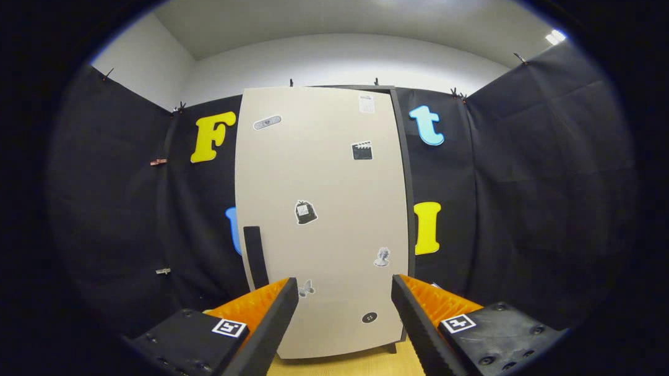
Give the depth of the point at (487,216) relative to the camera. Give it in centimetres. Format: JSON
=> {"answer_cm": 84.1}
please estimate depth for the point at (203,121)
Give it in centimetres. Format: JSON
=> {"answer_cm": 95.1}
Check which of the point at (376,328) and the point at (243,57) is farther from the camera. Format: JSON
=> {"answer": "point at (243,57)"}
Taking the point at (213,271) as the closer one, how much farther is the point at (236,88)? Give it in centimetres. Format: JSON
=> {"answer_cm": 23.5}
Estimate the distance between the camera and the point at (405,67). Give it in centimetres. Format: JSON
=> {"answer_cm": 103.7}
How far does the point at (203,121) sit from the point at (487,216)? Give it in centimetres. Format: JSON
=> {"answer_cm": 169.3}
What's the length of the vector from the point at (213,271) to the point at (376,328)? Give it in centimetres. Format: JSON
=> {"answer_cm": 82.2}
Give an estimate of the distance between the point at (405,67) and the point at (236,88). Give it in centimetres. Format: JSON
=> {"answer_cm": 108.6}
